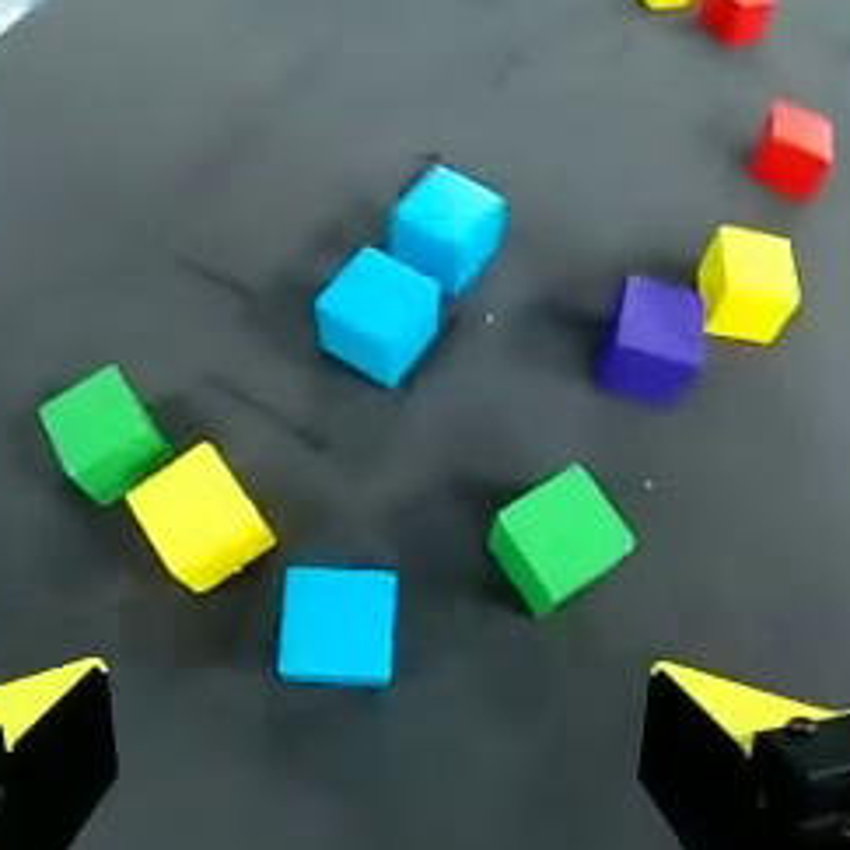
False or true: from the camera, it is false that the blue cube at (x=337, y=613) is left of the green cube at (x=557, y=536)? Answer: false
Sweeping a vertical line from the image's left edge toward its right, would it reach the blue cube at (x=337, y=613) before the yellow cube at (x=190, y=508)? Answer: no
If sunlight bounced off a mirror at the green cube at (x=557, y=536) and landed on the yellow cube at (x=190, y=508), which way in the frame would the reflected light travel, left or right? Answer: left
